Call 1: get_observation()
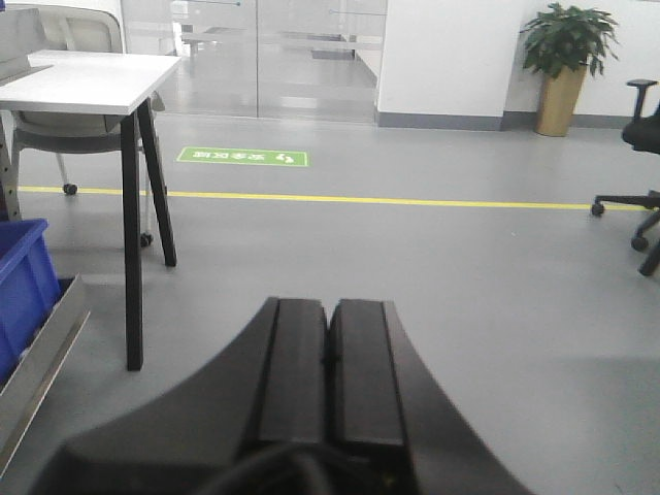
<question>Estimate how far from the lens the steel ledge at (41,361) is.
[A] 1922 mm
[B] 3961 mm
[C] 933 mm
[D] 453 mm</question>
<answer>C</answer>
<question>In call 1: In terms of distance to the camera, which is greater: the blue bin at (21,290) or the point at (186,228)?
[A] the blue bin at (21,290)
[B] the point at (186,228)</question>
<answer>B</answer>
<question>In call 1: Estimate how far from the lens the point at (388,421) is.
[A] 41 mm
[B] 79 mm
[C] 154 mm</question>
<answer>B</answer>
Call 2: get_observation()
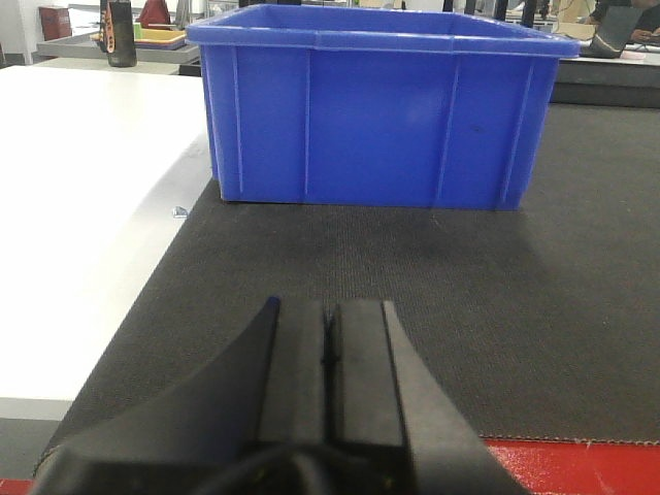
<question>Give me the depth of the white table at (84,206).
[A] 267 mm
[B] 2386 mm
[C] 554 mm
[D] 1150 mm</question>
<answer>C</answer>
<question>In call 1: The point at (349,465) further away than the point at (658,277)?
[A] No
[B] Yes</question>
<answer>A</answer>
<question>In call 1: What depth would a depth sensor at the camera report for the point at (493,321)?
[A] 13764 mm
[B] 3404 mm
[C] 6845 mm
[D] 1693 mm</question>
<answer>D</answer>
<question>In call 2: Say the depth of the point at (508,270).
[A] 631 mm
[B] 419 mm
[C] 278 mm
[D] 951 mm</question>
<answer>B</answer>
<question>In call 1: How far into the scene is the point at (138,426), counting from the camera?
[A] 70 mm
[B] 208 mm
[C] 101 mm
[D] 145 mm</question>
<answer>A</answer>
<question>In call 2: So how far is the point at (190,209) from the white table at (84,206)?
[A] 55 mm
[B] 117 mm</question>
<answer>B</answer>
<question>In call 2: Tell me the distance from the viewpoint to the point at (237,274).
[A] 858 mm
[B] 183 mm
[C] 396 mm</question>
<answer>C</answer>
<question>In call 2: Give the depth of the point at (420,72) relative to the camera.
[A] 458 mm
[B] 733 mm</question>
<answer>A</answer>
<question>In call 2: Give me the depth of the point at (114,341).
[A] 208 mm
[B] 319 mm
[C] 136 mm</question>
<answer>B</answer>
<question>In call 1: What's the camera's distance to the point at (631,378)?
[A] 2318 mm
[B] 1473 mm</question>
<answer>B</answer>
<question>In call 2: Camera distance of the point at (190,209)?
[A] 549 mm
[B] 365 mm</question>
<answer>A</answer>
